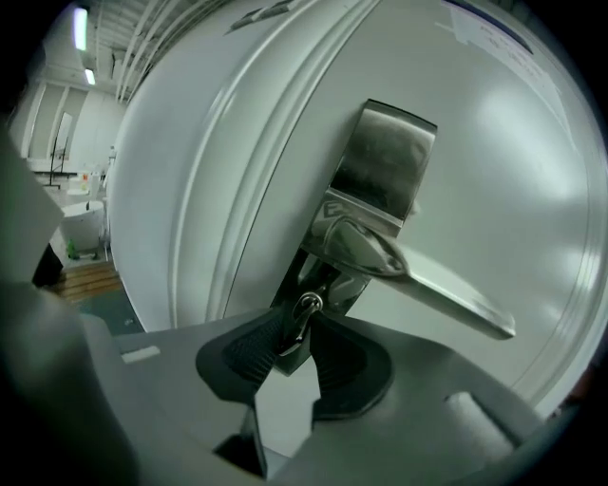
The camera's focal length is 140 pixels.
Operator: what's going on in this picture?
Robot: a gripper is right up close to a shiny metal lever handle on a pale door, with a white room in the background at the left.
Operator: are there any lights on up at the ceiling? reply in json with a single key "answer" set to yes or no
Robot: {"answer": "yes"}
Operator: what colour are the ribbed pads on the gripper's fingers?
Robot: the ribbed pads are black.
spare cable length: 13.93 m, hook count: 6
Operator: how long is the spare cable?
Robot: the spare cable is 13.93 m long.
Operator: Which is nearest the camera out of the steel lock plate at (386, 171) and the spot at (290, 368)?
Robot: the steel lock plate at (386, 171)
